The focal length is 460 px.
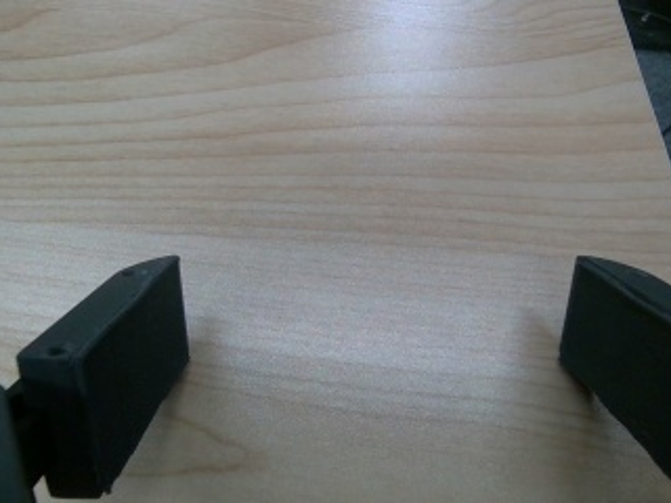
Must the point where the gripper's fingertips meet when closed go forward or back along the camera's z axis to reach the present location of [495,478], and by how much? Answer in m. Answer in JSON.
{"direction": "back", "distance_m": 0.021}

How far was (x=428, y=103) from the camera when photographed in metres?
0.14

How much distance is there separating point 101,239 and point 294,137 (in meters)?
0.06

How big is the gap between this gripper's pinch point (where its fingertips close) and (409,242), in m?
0.01

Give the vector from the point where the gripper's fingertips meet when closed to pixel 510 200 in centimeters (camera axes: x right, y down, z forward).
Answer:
(3.8, -2.0, 1.0)

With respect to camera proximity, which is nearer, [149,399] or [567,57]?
[149,399]

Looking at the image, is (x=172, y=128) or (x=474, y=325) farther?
(x=172, y=128)

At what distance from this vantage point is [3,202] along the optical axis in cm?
12.1

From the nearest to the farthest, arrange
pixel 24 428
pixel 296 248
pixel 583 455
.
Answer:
pixel 24 428, pixel 583 455, pixel 296 248

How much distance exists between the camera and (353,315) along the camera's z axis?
0.11 meters

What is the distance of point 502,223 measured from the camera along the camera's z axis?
119 millimetres

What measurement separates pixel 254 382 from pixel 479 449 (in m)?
0.05

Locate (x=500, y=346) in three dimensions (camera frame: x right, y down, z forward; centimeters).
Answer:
(3.8, 2.2, 10.4)

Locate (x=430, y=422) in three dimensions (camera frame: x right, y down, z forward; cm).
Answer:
(2.0, 3.6, 9.6)

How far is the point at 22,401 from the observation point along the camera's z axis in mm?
61

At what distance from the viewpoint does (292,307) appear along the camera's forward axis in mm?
108

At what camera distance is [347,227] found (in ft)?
0.39

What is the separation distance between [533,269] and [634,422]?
47 mm

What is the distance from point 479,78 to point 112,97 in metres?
0.11

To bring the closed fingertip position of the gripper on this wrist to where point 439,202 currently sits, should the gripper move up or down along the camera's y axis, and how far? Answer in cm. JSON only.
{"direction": "up", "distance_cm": 2.0}

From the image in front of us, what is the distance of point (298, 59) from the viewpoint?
0.15 metres

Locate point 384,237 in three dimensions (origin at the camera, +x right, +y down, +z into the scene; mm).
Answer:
(13, -3, 117)

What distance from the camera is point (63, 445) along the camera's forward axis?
0.199 ft

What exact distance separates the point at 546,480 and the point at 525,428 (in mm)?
10

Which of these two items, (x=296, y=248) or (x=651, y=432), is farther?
(x=296, y=248)

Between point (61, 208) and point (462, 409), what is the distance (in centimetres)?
11.2

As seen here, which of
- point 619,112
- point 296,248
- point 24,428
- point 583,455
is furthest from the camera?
point 619,112
